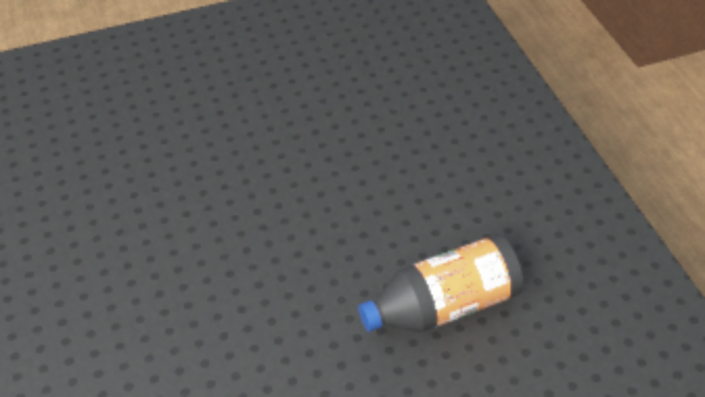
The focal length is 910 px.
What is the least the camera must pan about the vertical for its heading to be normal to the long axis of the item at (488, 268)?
23°
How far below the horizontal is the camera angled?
47°
